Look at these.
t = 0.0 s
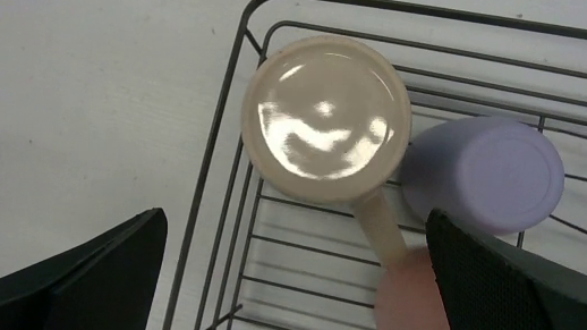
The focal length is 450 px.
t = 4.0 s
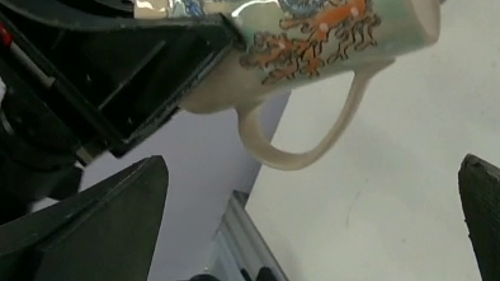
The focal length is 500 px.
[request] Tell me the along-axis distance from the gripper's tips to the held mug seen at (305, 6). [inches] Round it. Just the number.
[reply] 4
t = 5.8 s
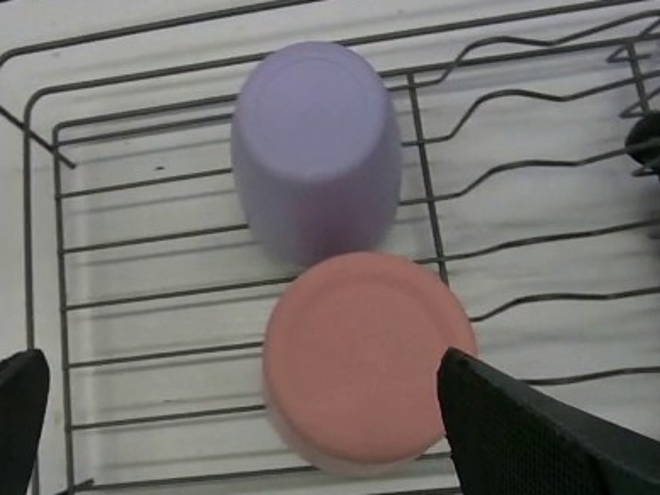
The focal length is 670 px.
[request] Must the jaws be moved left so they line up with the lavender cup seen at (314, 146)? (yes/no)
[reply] No
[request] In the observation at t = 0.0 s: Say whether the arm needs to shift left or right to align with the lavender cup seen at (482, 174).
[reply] right
